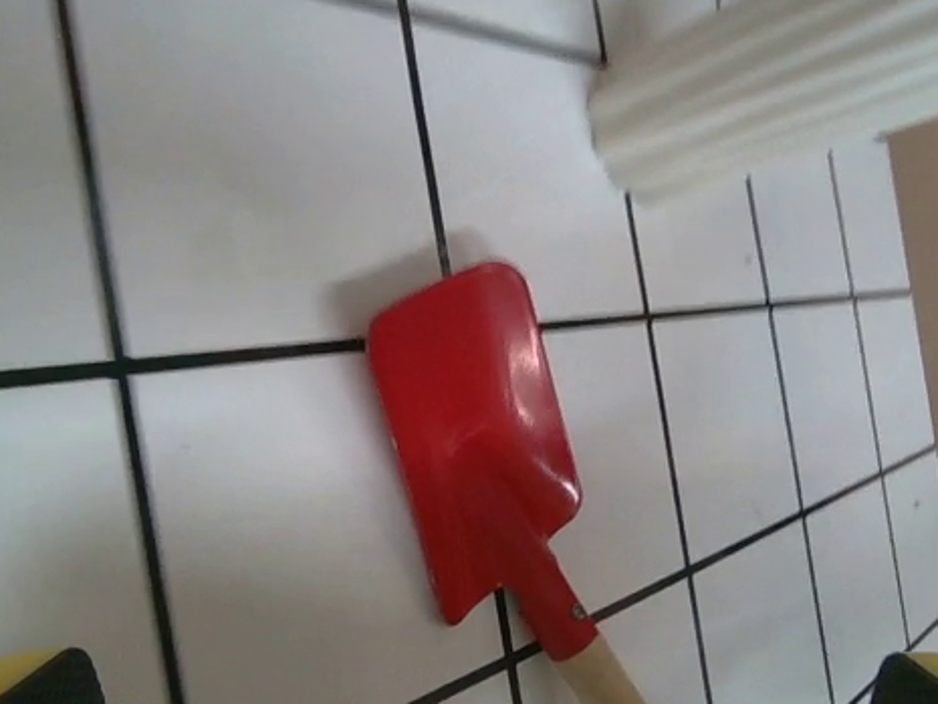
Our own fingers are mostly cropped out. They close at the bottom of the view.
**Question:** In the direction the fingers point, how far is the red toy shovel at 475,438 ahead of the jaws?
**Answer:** About 13.1 cm.

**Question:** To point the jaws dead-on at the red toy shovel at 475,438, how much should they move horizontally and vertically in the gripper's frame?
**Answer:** 0.2 cm to the left, then 4.0 cm down.

